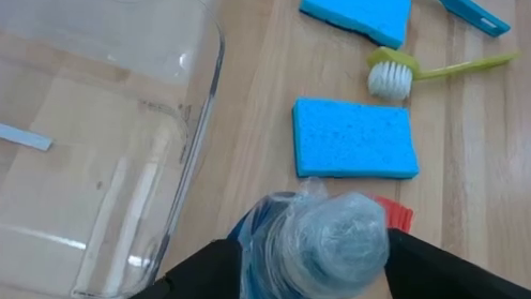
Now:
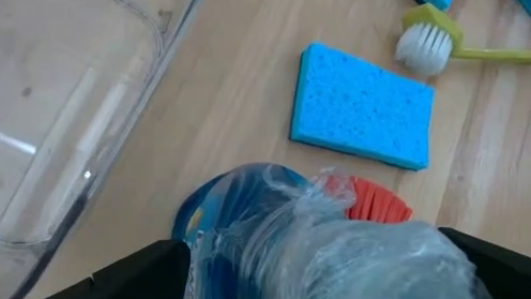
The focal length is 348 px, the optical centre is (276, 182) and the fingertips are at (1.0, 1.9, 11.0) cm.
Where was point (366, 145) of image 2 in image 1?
[360, 166]
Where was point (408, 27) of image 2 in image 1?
[372, 68]
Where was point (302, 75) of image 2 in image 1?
[296, 125]
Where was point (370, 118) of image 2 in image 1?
[360, 145]
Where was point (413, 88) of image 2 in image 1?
[390, 113]
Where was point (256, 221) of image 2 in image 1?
[271, 223]
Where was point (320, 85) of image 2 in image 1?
[312, 129]
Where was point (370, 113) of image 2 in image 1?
[359, 140]
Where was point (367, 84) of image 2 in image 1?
[351, 119]
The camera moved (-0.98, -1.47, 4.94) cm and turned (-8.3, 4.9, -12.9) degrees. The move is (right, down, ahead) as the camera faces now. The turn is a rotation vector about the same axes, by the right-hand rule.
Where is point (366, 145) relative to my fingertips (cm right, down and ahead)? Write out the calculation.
In image 1: (360, 166)
Lens distortion: small
With the camera's turn undone = (360, 166) rotated by (8.3, -4.9, 12.9) degrees = (337, 132)
Disparity in x = 337 - 366 = -29 px
Pixels from centre = 337 - 276 = 61 px
Depth = (focal length × move right - pixels from centre × move ahead) / disparity = (348 × (-0.98) - 61 × 4.94) / (-29) = (-341.04 - 301.34) / (-29) = -642.38 / (-29) = 22.2 cm
Right of the camera = (x - centre x) × depth / focal length = (366 - 276) × 22.2 / 348 = 5.7 cm
Down from the camera = (y - centre y) × depth / focal length = (145 - 182) × 22.2 / 348 = -2.4 cm
Offset = (right, down, depth) - fingertips = (5.7, -2.4, 22.2) - (1.0, 1.9, 11.0) = (4.7, -4.3, 11.2) cm
Would closing now pinch that exact spot? no
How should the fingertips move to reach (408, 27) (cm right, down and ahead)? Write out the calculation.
In image 1: (372, 68)
Lens distortion: small
With the camera's turn undone = (372, 68) rotated by (8.3, -4.9, 12.9) degrees = (374, 35)
Disparity in x = 374 - 408 = -34 px
Pixels from centre = 374 - 276 = 98 px
Depth = (focal length × move right - pixels from centre × move ahead) / disparity = (348 × (-0.98) - 98 × 4.94) / (-34) = (-341.04 - 484.12) / (-34) = -825.16 / (-34) = 24.3 cm
Right of the camera = (x - centre x) × depth / focal length = (408 - 276) × 24.3 / 348 = 9.2 cm
Down from the camera = (y - centre y) × depth / focal length = (27 - 182) × 24.3 / 348 = -10.8 cm
Offset = (right, down, depth) - fingertips = (9.2, -10.8, 24.3) - (1.0, 1.9, 11.0) = (8.2, -12.7, 13.3) cm
Would closing now pinch that exact spot? no
